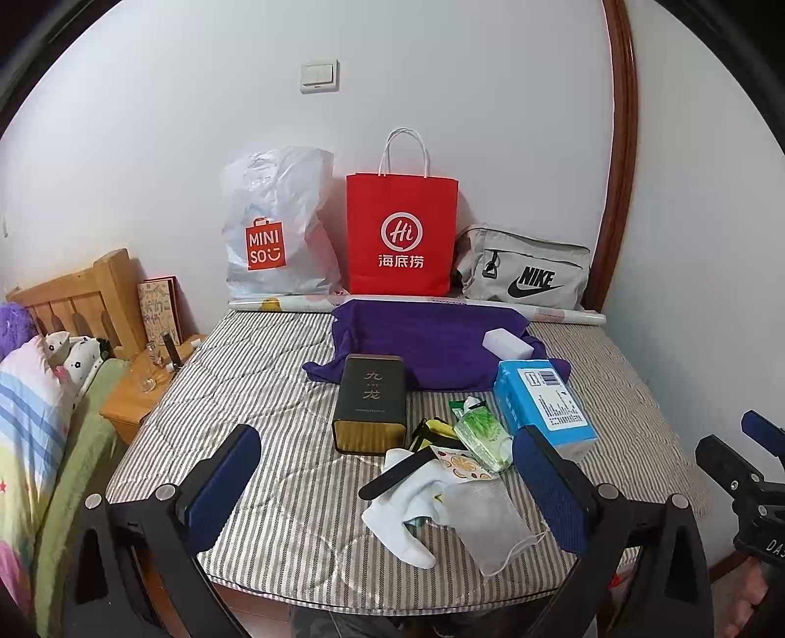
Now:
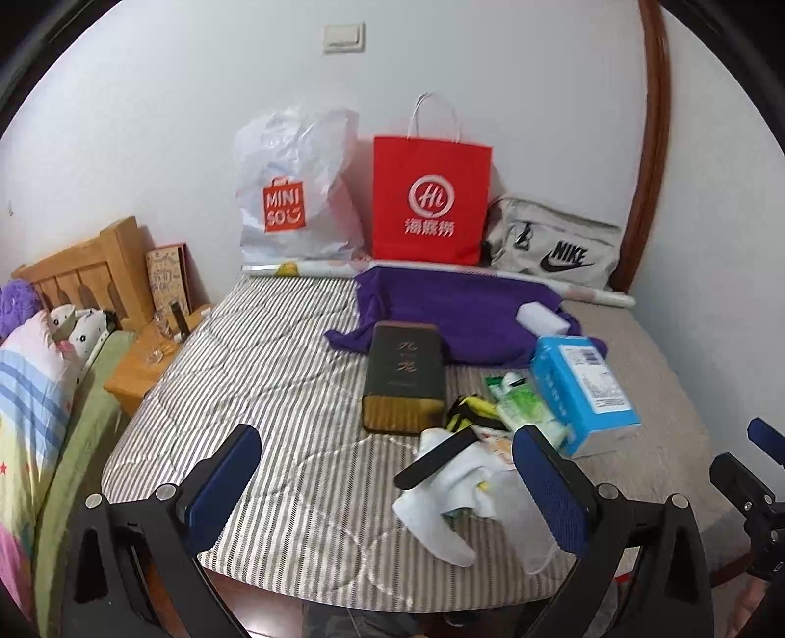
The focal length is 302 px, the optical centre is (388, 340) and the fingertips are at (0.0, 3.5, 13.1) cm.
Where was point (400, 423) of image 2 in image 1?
[369, 445]
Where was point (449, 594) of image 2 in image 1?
[412, 593]
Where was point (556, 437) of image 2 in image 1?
[510, 454]
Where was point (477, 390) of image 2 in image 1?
[441, 413]
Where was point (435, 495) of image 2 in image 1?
[397, 505]
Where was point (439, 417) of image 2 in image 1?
[403, 439]
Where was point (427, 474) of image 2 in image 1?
[388, 487]
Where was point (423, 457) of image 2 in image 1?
[385, 472]
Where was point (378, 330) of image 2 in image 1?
[348, 362]
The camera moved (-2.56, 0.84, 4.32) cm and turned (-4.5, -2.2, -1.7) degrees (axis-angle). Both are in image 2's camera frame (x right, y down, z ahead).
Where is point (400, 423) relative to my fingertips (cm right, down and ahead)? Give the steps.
Same point in image 1: (369, 445)
Lens distortion: too large to triangulate
Depth by eye ≈ 29.2 cm
Right of the camera ≈ 1.2 cm
Down from the camera ≈ 8.3 cm
From the fingertips = (right, down, depth) − fingertips = (1.2, 8.3, 29.2) − (0.0, 3.5, 13.1) = (1.2, 4.8, 16.1) cm
Between the fingers? no
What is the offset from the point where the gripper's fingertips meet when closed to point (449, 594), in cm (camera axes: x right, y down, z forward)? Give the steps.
Same point in image 1: (412, 593)
Lens distortion: noticeable, but triangulation still works here
Without the rotation = (412, 593) rotated by (4.5, 2.2, 1.7) degrees = (415, 556)
Shift in y = 556 − 594 = -38 px
Pixels from centre = 556 − 340 = 216 px
Depth = (focal length × move down − pixels from centre × move ahead) ÷ shift = (302 × 0.84 − 216 × 4.32) ÷ (-38) = (253.68 − 933.12) ÷ (-38) = -679.44 ÷ (-38) = 17.9 cm
Right of the camera ≈ 5.0 cm
Down from the camera ≈ 20.9 cm
From the fingertips = (right, down, depth) − fingertips = (5.0, 20.9, 17.9) − (0.0, 3.5, 13.1) = (5.0, 17.4, 4.8) cm
Between the fingers? no
